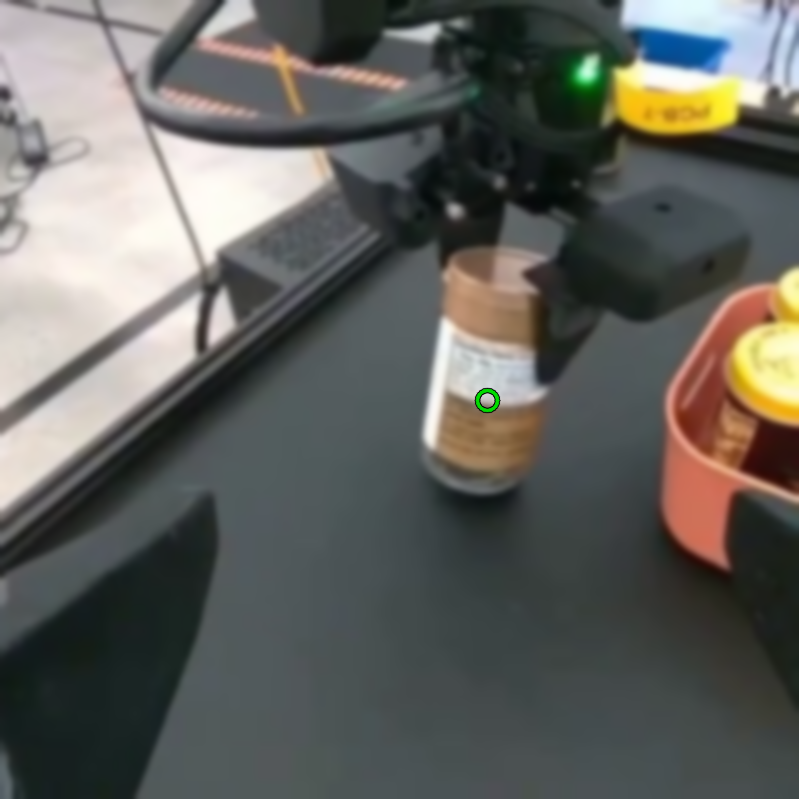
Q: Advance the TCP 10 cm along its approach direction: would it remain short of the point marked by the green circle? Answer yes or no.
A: yes
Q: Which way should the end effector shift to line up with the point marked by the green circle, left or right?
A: right
